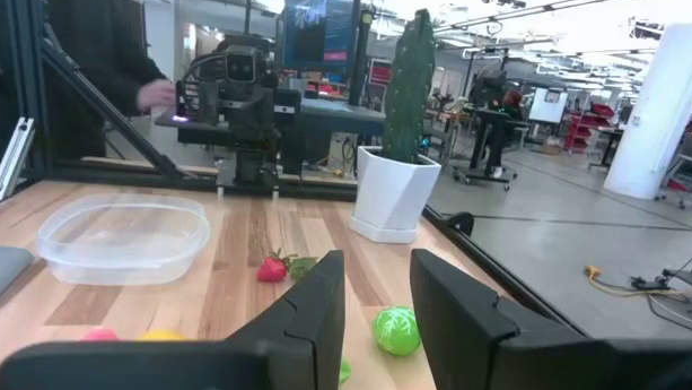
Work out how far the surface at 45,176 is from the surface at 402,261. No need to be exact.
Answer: 637 mm
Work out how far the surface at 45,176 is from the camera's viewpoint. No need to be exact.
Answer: 642 mm
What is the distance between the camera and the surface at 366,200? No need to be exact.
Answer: 624 mm
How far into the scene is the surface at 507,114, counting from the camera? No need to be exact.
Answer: 4904 mm
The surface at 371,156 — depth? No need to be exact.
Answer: 596 mm
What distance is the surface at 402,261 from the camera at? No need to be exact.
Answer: 562 mm
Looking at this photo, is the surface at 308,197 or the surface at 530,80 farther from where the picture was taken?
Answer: the surface at 530,80
